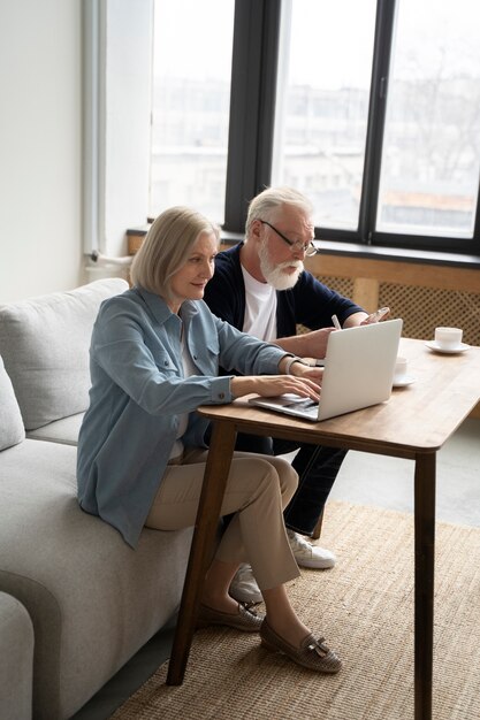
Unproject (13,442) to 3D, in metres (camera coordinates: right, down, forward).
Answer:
(-0.60, 0.22, 2.42)

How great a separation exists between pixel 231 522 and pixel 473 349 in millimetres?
961

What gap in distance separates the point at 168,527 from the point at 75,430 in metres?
0.60

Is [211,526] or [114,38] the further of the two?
[114,38]

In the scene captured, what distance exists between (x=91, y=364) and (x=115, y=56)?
2.61 m

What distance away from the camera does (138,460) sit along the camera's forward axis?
2.01m

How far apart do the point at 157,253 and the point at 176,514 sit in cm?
58

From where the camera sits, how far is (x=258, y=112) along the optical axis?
455cm

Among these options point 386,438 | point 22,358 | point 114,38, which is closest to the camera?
point 386,438

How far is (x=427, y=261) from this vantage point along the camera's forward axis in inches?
161

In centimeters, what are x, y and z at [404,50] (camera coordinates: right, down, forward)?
(76, -144, 427)

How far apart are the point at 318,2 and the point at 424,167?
93 cm

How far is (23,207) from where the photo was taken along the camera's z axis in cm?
386

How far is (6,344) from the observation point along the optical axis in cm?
252

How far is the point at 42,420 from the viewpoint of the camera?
8.57 feet

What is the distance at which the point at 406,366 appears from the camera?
2328mm

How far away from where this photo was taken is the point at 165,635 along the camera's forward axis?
2.28 m

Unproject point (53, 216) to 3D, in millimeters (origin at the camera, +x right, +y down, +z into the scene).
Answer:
(-828, -636, 4098)

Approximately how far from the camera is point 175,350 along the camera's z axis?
6.95 ft

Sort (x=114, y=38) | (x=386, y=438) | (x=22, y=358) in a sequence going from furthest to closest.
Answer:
(x=114, y=38) > (x=22, y=358) > (x=386, y=438)

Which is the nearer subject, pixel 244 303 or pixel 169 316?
pixel 169 316

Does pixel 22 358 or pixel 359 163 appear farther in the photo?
pixel 359 163

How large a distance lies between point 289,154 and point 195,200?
0.56m
